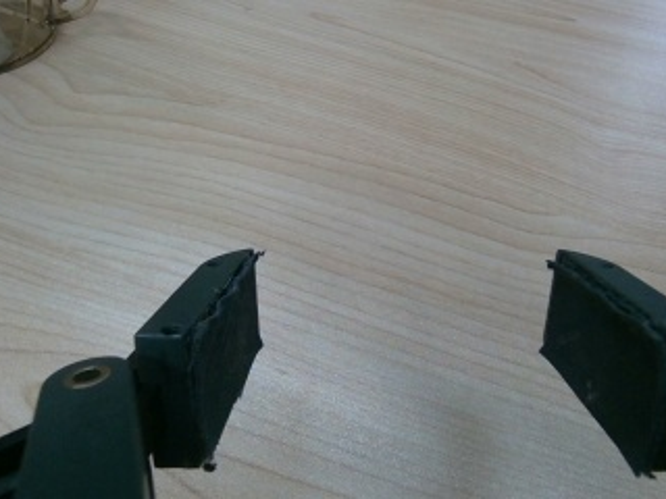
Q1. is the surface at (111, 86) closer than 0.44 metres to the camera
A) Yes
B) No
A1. A

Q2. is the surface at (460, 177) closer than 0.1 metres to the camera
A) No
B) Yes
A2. A

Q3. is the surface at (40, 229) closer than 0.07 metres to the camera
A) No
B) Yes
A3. A

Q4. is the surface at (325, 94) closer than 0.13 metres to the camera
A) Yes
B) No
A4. B

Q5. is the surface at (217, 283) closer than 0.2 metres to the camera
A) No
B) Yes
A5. B

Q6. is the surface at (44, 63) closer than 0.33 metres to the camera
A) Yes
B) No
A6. A

